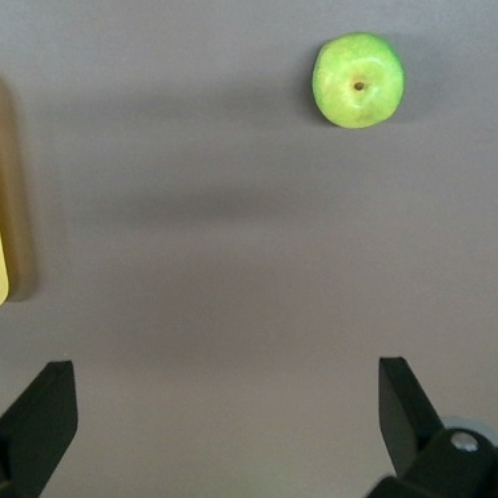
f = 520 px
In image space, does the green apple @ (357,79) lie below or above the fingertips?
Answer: Above.
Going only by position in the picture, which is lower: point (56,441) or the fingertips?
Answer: Point (56,441).
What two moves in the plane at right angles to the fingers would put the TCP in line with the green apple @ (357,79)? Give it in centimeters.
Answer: Right 8.9 cm; up 11.1 cm.
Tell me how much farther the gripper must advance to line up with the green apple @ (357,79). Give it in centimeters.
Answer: 25.9 cm.
